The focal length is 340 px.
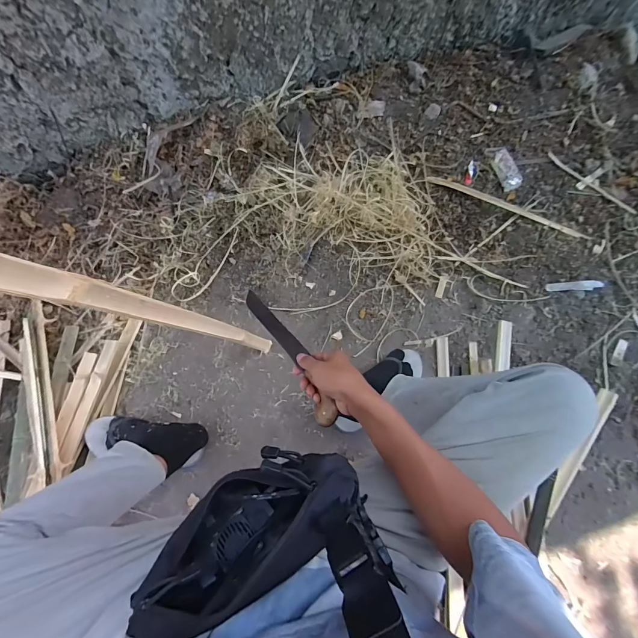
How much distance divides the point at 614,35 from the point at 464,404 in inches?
51.18

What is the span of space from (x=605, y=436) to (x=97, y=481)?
1.030 metres

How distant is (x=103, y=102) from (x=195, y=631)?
1.060 meters

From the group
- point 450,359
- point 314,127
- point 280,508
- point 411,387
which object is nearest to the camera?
point 280,508

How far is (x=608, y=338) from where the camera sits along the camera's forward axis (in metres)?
0.844

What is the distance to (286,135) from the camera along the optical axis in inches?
35.35

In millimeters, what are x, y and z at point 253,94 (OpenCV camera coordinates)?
(-178, -611, 917)

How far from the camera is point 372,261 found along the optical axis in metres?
0.893

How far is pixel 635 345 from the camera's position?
0.855 m

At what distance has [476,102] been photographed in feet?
3.165

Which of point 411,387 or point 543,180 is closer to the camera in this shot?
point 411,387

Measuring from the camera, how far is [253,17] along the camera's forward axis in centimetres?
76.3

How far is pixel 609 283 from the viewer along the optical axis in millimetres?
892

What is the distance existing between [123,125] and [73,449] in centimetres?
81.9

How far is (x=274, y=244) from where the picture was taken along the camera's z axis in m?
0.882

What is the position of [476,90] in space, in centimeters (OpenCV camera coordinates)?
(45.2, -65.5, 96.7)

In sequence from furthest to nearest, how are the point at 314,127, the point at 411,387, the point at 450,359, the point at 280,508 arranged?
the point at 314,127
the point at 450,359
the point at 411,387
the point at 280,508

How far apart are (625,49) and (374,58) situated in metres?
0.781

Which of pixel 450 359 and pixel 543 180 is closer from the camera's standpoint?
pixel 450 359

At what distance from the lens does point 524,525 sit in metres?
0.659

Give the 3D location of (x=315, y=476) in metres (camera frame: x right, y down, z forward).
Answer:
(-0.003, 0.155, 0.330)

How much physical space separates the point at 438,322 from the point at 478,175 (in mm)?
445
